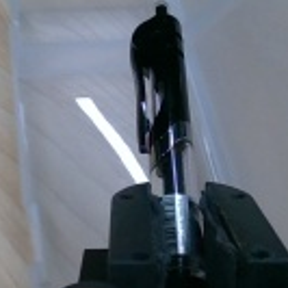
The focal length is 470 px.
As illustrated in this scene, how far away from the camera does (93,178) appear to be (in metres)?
0.191

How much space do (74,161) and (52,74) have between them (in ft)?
0.153

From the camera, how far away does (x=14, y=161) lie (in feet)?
0.627

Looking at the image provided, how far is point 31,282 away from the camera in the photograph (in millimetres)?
165

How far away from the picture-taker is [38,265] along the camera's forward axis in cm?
16.9

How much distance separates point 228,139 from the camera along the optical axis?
213mm

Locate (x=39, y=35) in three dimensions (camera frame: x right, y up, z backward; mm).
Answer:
(-50, 51, -230)

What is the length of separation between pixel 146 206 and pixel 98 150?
0.109m

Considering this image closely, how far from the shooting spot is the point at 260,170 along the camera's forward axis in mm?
201

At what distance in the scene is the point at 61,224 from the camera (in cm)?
17.9

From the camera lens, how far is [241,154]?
8.18 inches

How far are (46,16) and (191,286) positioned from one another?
182 millimetres

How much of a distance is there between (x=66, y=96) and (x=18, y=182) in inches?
1.87

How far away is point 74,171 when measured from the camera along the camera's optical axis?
0.192 meters

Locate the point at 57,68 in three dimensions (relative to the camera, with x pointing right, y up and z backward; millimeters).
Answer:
(-40, 34, -220)

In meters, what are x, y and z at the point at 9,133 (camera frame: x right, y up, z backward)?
(-0.056, 0.004, -0.198)

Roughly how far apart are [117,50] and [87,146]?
56 mm

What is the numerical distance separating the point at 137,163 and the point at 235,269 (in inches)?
4.89
